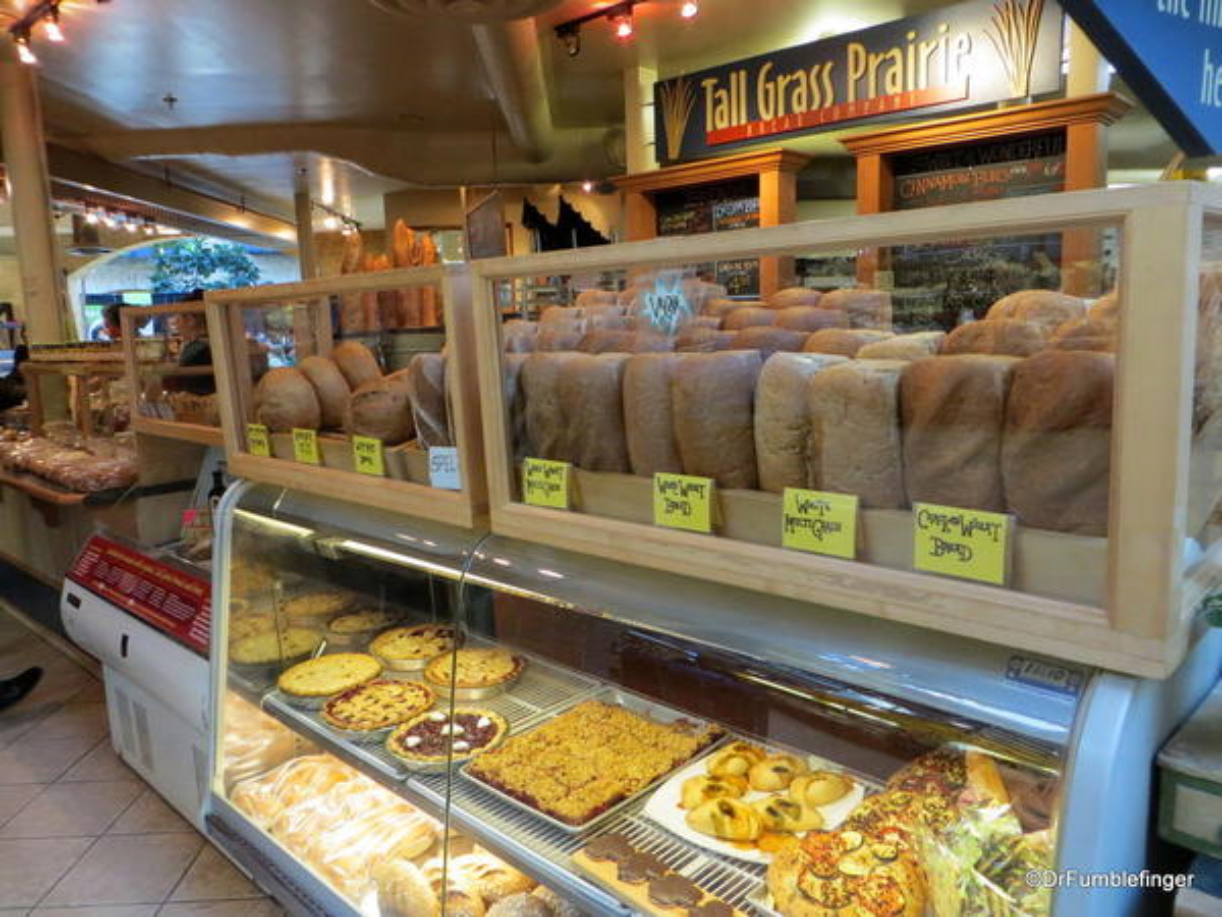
<question>Find out if the pastry on tray near (589,759) is farther than 16 feet from the camera
True or false?</question>
<answer>False.</answer>
<question>Depth reading at the loaf of bread near (1060,441)? (Unit: feet)</question>
<answer>4.5 feet.</answer>
<question>Distance of the price tag holder near (962,543) from the lens? (Unit: feet)</question>
<answer>4.6 feet.</answer>
<question>From this vantage point, how far off is the point at (481,561)? (Unit: feet)</question>
<answer>6.4 feet.</answer>
<question>I need the depth offset of the point at (756,559) relative to the point at (1129,408), please. (Unit: feet)</question>
<answer>1.0 feet.</answer>
<question>Estimate the distance that separates the loaf of bread near (1060,441) and the price tag holder near (962,543). (Unit: feet)</question>
<answer>0.5 feet.</answer>
<question>Give me the range from the camera to the point at (465,506). (Unit: feet)</question>
<answer>6.4 feet.</answer>
